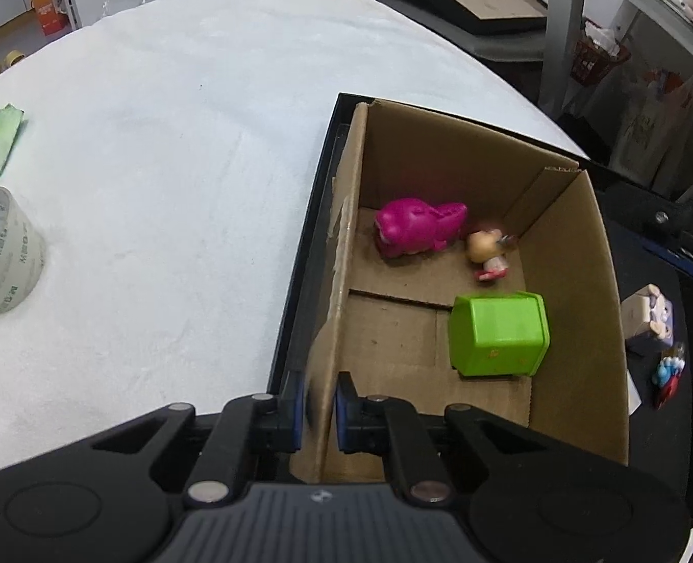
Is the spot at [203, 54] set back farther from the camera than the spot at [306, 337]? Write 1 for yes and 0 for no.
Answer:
1
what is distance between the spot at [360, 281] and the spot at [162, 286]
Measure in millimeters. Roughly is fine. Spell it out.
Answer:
One hundred thirty-three millimetres.
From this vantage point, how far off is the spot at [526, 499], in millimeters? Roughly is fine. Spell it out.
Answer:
Fifty-four millimetres.
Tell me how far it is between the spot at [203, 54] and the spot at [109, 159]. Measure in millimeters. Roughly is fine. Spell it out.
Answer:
One hundred eighty-five millimetres.
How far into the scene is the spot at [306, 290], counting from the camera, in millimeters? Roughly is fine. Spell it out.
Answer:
Two hundred forty-two millimetres.
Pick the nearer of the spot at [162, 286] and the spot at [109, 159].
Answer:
The spot at [162, 286].
